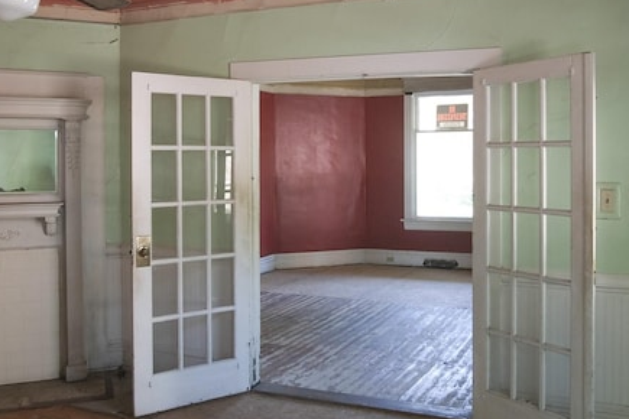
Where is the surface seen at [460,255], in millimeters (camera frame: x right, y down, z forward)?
(2178, 677, 8938)

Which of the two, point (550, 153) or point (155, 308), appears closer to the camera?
point (550, 153)

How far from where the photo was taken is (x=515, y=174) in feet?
10.5

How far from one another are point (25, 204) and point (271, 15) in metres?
2.10

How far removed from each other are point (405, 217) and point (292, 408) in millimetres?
5730

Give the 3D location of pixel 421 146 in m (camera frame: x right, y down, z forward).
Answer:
(1.64, -0.96, 9.20)

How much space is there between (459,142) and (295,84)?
259 centimetres

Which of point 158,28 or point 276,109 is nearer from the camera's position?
point 158,28

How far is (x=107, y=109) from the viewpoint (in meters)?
4.45

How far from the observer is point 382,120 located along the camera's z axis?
9.33 metres

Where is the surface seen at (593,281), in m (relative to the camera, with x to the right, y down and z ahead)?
(1.34, 0.34, 2.85)

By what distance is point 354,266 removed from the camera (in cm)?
924

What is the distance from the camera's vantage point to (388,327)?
18.6ft

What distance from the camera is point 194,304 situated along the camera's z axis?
157 inches

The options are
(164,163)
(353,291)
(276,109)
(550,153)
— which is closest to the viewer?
(550,153)

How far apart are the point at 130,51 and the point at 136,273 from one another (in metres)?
1.71

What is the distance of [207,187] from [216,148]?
256 mm

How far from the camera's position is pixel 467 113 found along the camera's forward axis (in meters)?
8.95

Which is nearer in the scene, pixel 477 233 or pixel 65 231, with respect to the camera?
pixel 477 233

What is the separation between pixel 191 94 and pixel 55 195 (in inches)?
52.5

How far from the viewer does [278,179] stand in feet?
29.4

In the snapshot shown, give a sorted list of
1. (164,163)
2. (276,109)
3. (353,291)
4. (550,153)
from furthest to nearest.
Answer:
(276,109) > (353,291) > (164,163) > (550,153)

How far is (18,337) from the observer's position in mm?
4336
